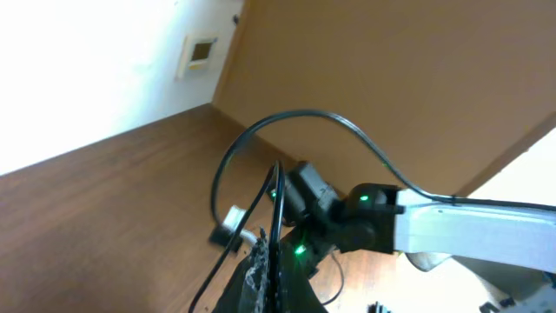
**Question:** Find the depth of point (208, 149). Measure in mm.
**Answer:** 835

**Question:** Quick sanity check: point (167, 23) more than 300 millimeters out from the camera?
**Answer:** Yep

**Question:** Point (109, 97) and point (457, 189): which one is nearer to the camera?
**Answer:** point (109, 97)

**Question:** please estimate depth for point (74, 73)
Measure in mm.
**Answer:** 516

**Question:** Point (371, 263) — depth? Measure in mm.
**Answer:** 754

**Question:** Say the depth of point (64, 216). Measure in mm.
**Answer:** 499

**Question:** Between point (109, 97) and point (371, 263), how far is it? Measure in mm.
**Answer:** 762

**Question:** How long would a straight line from point (74, 73) to point (167, 23) be? Measure in mm.
**Answer:** 232

